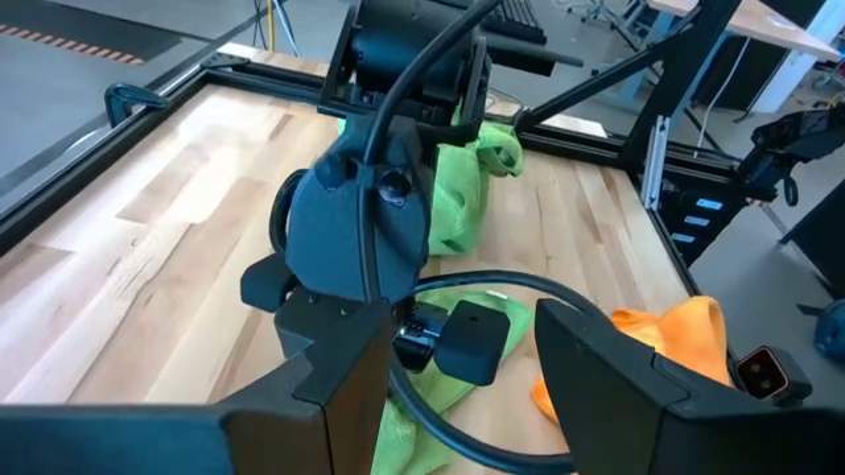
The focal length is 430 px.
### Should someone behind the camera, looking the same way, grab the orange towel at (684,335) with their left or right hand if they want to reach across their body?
left

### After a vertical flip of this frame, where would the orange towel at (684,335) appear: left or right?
right

